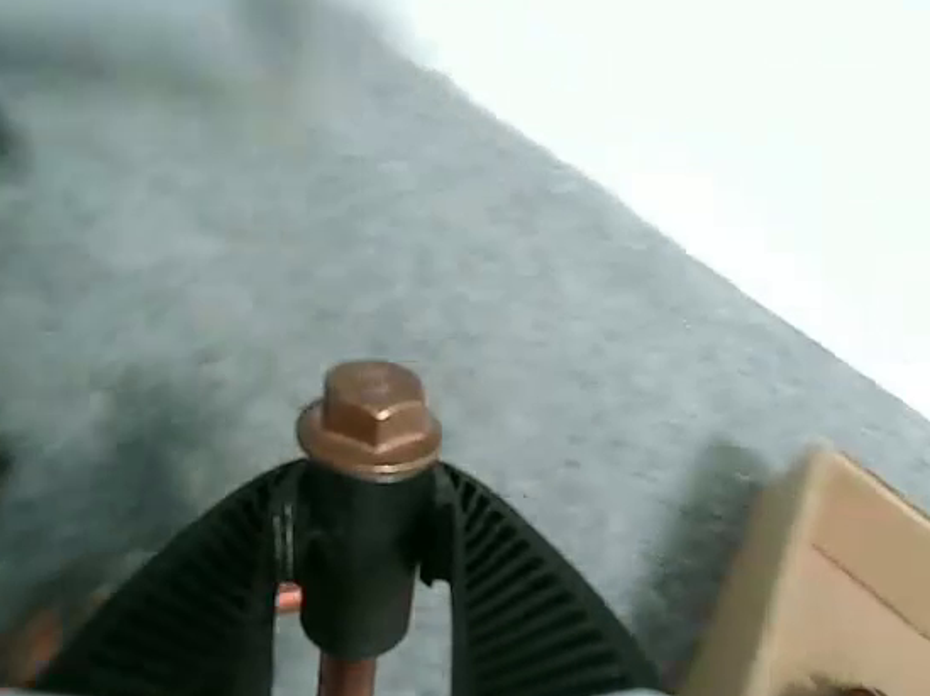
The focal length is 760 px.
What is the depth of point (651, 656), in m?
0.244
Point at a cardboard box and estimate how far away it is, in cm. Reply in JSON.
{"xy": [825, 593], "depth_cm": 29.5}
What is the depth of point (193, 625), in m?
0.086
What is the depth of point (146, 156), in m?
0.297
